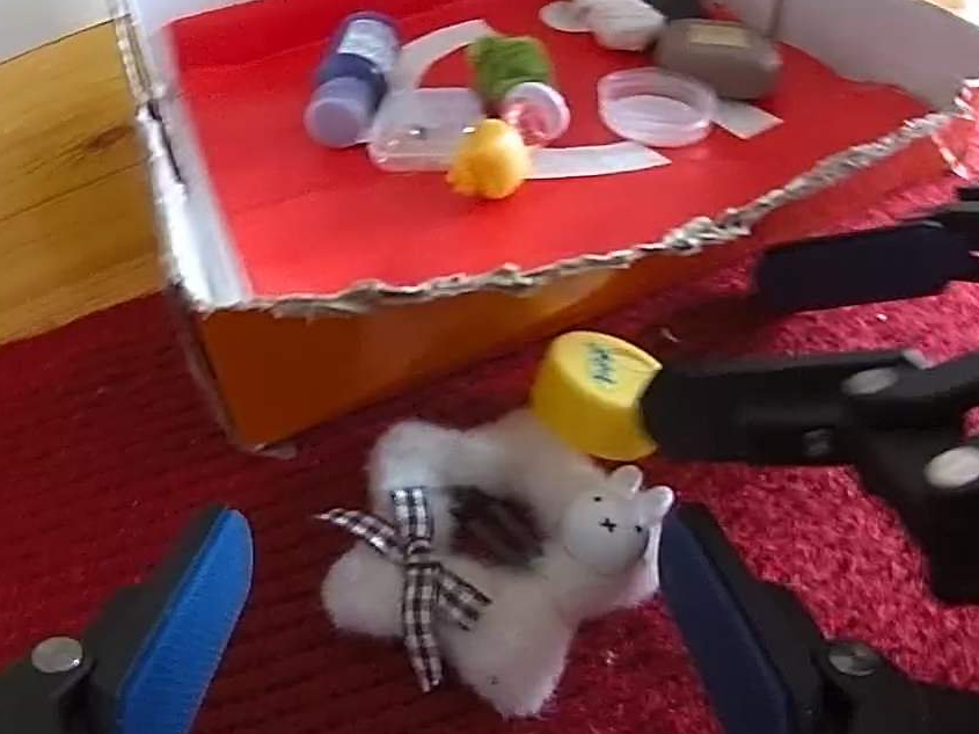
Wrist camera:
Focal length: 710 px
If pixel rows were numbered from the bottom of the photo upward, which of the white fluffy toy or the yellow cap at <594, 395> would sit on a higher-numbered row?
The yellow cap

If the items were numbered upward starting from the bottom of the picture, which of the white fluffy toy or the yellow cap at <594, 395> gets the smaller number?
The white fluffy toy

